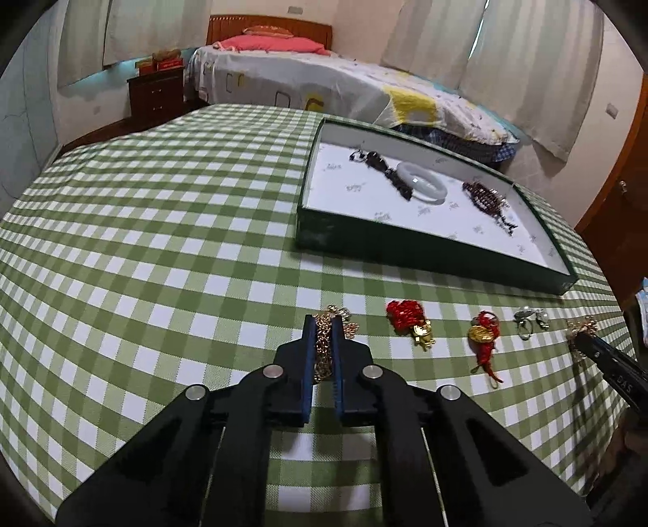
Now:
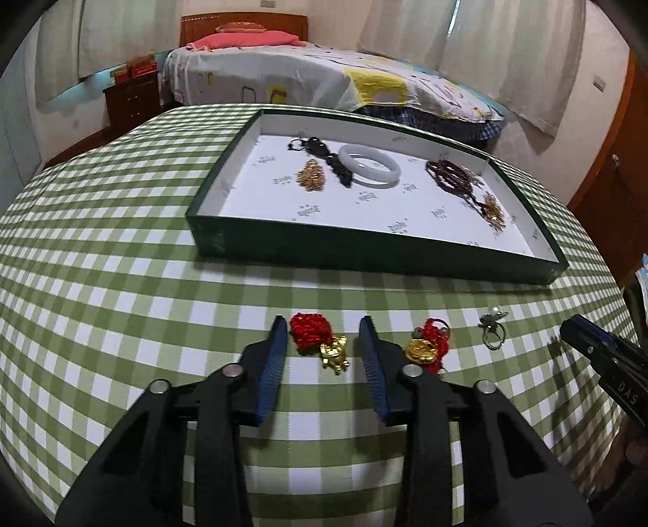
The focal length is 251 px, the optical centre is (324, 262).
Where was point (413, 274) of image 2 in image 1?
[466, 277]
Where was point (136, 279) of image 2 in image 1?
[226, 264]
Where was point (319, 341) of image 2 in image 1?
[415, 322]
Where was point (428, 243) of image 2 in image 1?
[481, 251]
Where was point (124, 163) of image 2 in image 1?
[181, 150]
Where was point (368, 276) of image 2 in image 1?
[435, 275]
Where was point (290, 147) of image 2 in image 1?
[352, 158]
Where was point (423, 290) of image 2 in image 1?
[474, 289]
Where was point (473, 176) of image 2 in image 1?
[501, 199]
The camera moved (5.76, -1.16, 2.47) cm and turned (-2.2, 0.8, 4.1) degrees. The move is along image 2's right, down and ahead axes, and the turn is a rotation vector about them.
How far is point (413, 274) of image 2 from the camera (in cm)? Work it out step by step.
In image 1: (466, 277)
Lens distortion: too large to triangulate
Depth ≈ 16.6 cm
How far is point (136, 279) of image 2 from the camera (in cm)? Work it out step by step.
In image 1: (226, 264)
Lens distortion: too large to triangulate
Depth ≈ 13.0 cm
